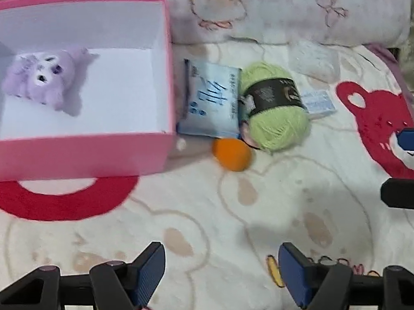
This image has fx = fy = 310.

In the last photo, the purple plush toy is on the left.
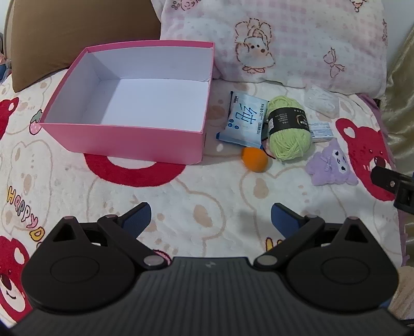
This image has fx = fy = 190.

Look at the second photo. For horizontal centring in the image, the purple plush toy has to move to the left.
